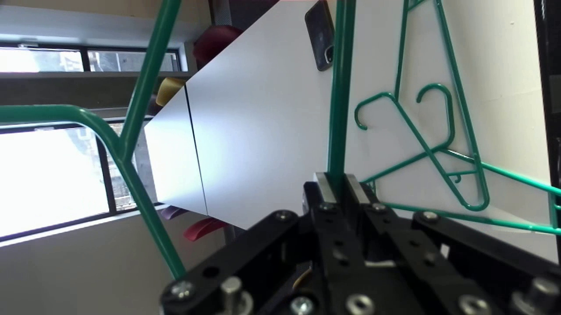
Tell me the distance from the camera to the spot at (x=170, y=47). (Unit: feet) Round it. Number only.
11
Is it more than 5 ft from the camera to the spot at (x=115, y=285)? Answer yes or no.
yes
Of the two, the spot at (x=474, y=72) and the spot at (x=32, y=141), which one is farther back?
spot at (x=32, y=141)
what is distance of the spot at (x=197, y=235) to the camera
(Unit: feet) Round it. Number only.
6
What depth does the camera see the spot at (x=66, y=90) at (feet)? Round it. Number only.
9
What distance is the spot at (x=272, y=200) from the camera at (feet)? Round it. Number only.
3
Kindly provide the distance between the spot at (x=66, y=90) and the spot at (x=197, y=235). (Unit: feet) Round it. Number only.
6
